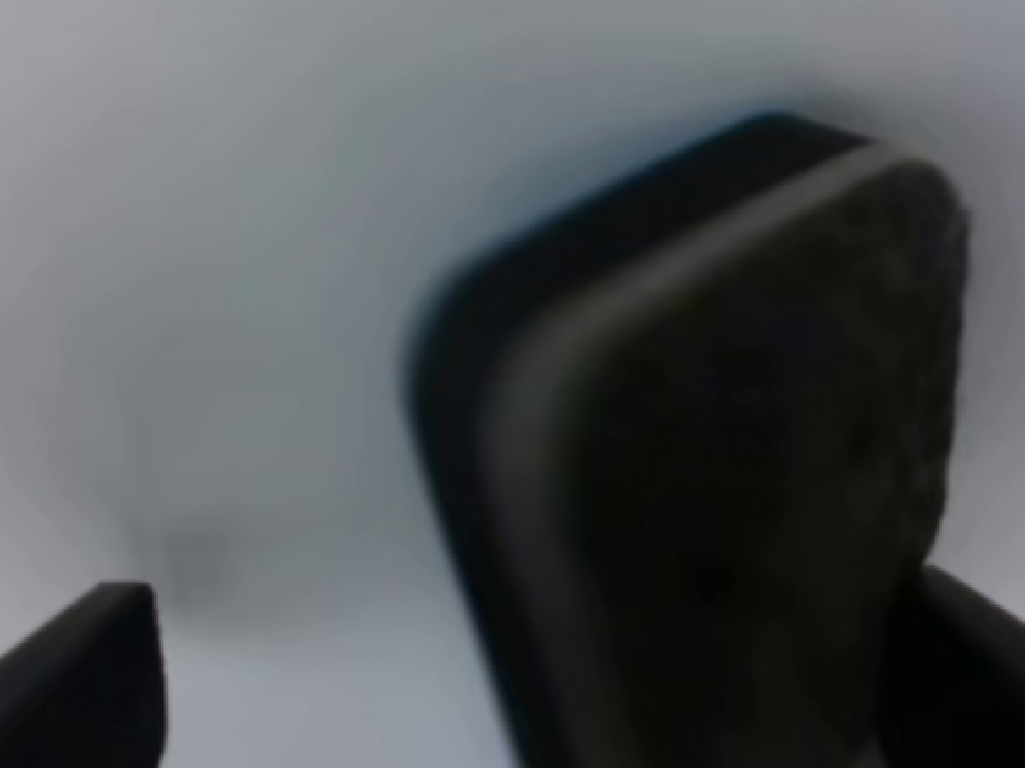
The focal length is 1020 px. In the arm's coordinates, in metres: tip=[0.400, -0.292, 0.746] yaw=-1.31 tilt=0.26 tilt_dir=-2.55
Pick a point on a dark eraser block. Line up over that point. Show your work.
Dark eraser block: at (719, 461)
Spot straight below the gripper: (506, 549)
Offset right in the image ≈ 0.016 m
Offset up in the image ≈ 0.034 m
Image right, in the arm's axes = (cos(yaw), sin(yaw)) = (cos(-1.31), sin(-1.31)) = (0.258, -0.966)
Image up, in the arm's axes = (-sin(yaw), cos(yaw)) = (0.966, 0.258)
Move = offset right * image right + offset up * image up = 0.016 * (0.258, -0.966) + 0.034 * (0.966, 0.258) = (0.037, -0.007) m
New position = tip + move = (0.400, -0.292) + (0.037, -0.007) = (0.437, -0.299) m
Length of the move = sqrt(0.037^2 + (-0.007)^2) = 0.038 m
Lined up to begin with (within 0.02 m)? 0.038 >= 0.02, so no
